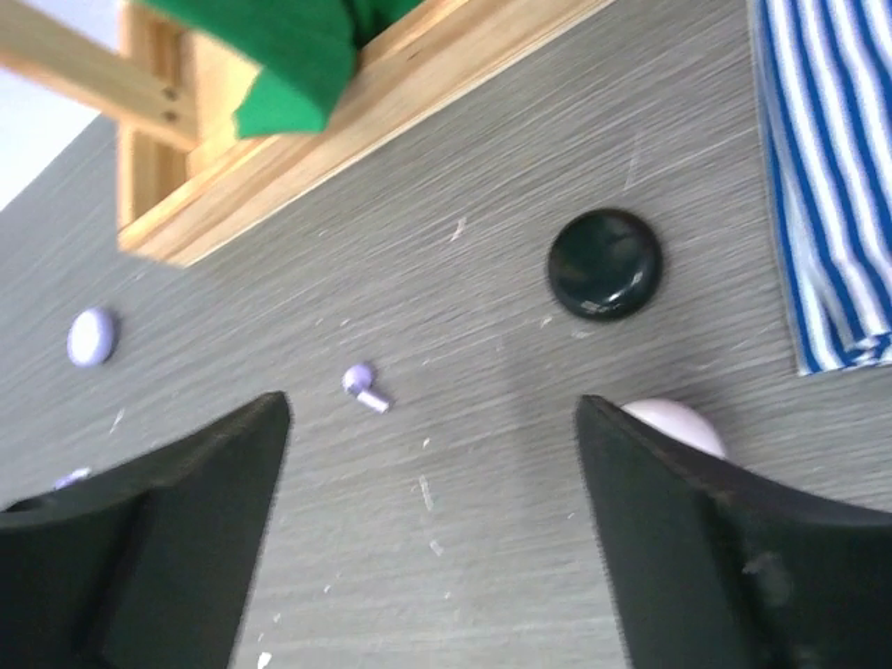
(1) Compute the lateral displacement of the lilac earbud seen at (357, 379) from the center of the fingertips. Roughly is fine. Tell me briefly.
Solution: 42 mm left, approximately.
(2) In the direction the gripper is pointing, how far off is the lilac earbud seen at (357, 379)? Roughly is fine. Tell me briefly.
Solution: 92 mm from the fingertips.
